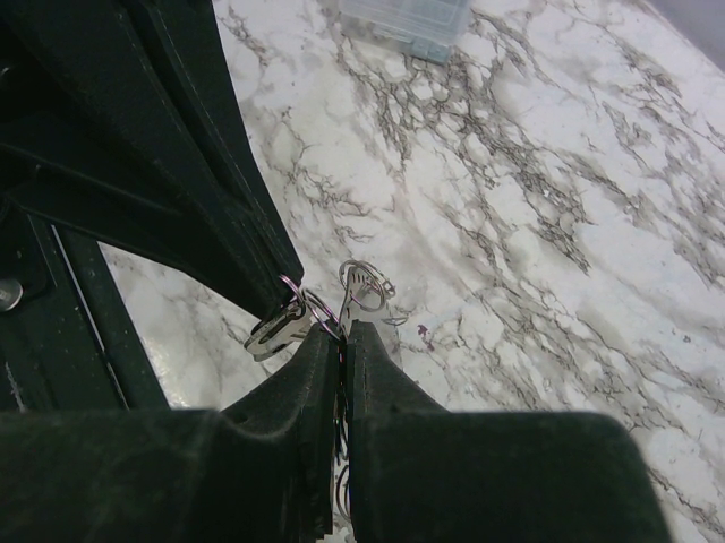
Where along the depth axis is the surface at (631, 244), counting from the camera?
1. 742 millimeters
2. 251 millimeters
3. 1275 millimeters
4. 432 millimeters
4.
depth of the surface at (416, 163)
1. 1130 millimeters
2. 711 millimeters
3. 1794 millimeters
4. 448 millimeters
4.
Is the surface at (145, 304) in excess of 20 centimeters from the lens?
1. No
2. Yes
2.
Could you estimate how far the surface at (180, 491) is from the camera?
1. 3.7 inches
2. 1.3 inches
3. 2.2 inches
2.
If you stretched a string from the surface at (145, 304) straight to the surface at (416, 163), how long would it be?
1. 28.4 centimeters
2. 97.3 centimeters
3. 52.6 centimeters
1.
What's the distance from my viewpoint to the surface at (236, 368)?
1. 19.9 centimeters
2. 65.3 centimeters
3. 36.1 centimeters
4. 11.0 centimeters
3.
